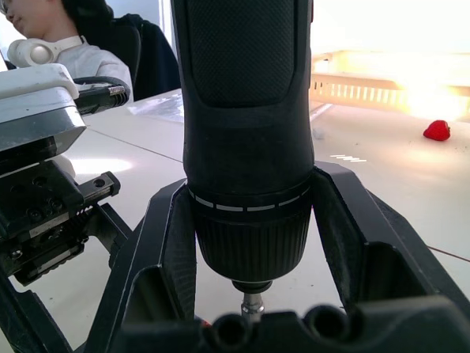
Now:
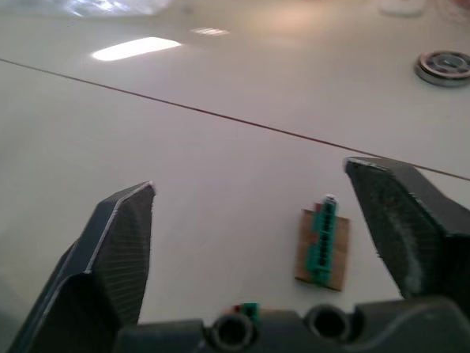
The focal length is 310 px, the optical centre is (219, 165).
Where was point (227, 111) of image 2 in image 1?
hidden
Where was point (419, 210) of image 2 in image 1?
on the gripper
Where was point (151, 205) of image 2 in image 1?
on the gripper
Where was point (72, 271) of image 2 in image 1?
on the gripper
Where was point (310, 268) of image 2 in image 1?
out of view
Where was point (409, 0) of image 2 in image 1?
out of view
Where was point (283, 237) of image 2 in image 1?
out of view
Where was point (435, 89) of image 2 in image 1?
out of view
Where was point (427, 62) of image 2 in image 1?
out of view
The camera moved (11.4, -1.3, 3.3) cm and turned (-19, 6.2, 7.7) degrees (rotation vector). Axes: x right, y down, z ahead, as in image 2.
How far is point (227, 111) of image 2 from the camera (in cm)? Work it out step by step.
Match in image 1: hidden, so can't triangulate
Depth ≈ 26.6 cm
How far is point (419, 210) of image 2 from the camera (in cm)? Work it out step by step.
Match in image 1: it moves with the camera, so can't triangulate
Depth ≈ 6.5 cm
